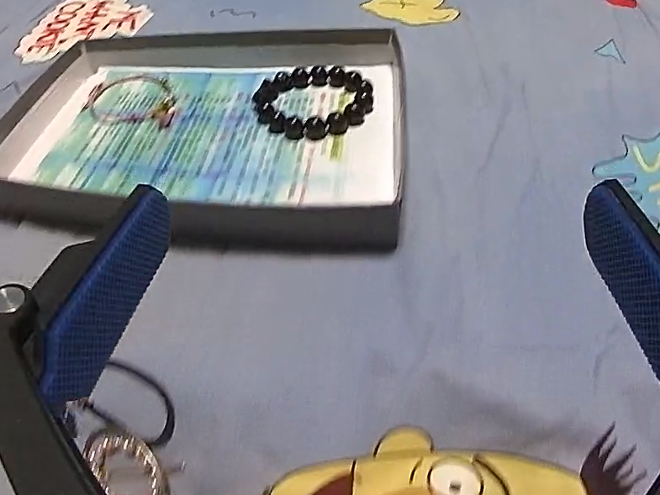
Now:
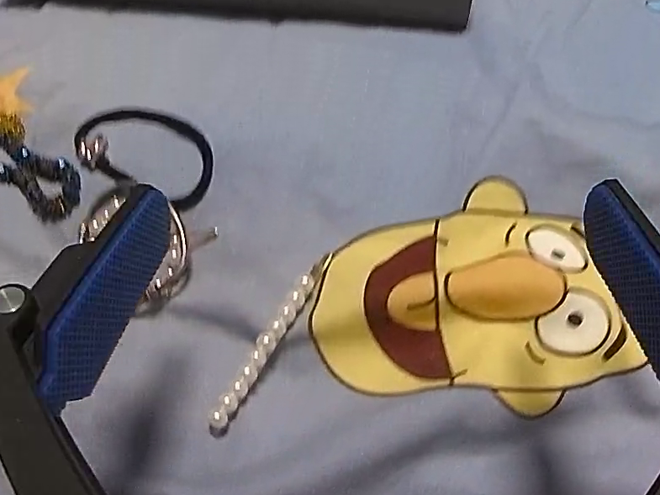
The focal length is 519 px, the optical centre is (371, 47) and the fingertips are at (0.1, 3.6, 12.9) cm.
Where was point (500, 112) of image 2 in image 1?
[413, 361]
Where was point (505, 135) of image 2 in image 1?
[415, 387]
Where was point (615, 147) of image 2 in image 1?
[522, 388]
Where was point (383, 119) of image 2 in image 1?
[312, 370]
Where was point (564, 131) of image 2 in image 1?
[472, 379]
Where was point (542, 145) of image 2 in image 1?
[448, 397]
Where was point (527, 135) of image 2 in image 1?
[434, 389]
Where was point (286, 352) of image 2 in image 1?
out of view
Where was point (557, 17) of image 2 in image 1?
[492, 215]
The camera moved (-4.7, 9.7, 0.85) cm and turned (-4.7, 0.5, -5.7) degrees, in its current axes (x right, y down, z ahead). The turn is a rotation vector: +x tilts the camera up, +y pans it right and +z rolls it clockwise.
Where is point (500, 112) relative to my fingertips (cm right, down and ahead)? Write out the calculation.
Match in image 1: (413, 361)
Lens distortion: too large to triangulate
Depth by eye ≈ 19.8 cm
Right of the camera ≈ 5.1 cm
Down from the camera ≈ 2.6 cm
From the fingertips = (right, down, depth) − fingertips = (5.1, 2.6, 19.8) − (0.1, 3.6, 12.9) = (5.0, -1.0, 6.9) cm
If I closed now, would that point be between the fingertips? no
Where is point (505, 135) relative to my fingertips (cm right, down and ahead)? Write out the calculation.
Match in image 1: (415, 387)
Lens distortion: too large to triangulate
Depth by eye ≈ 18.8 cm
Right of the camera ≈ 5.0 cm
Down from the camera ≈ 3.3 cm
From the fingertips = (right, down, depth) − fingertips = (5.0, 3.3, 18.8) − (0.1, 3.6, 12.9) = (4.9, -0.3, 5.9) cm
If I closed now, would that point be between the fingertips? no
